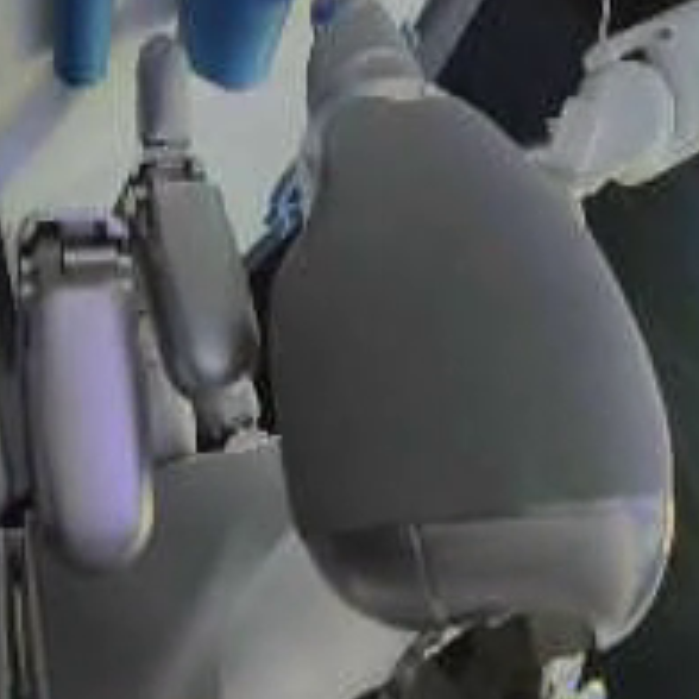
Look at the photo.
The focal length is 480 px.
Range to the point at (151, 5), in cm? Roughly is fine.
11 cm
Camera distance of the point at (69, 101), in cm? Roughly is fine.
11 cm
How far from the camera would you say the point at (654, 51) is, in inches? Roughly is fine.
15 in
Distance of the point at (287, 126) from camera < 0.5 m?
yep
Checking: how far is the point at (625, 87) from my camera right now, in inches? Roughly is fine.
15 in
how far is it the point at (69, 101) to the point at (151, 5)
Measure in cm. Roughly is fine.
3 cm
